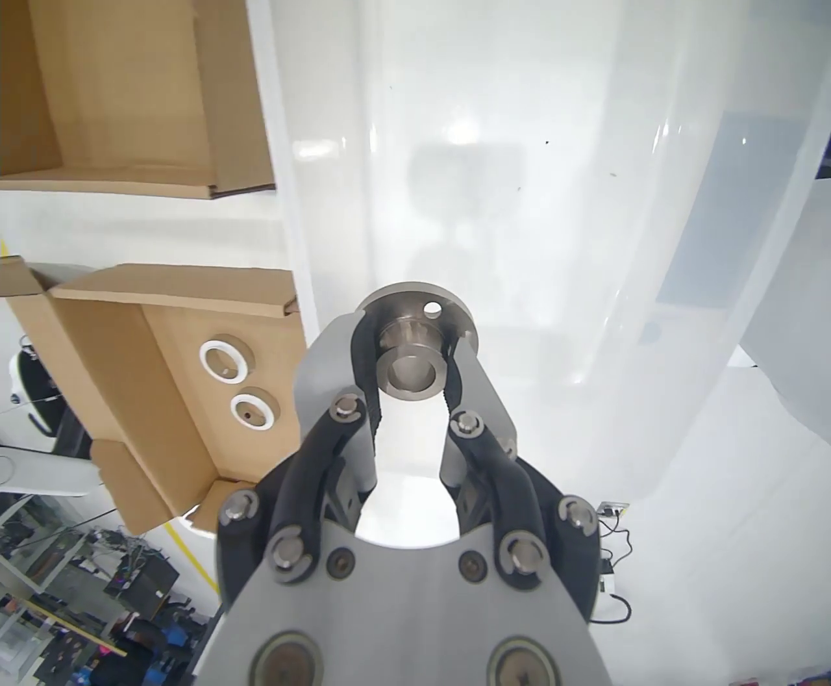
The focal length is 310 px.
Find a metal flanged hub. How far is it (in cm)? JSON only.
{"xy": [419, 320], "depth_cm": 12.2}
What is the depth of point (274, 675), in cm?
4.5
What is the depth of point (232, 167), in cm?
16.7
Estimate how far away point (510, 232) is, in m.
0.20
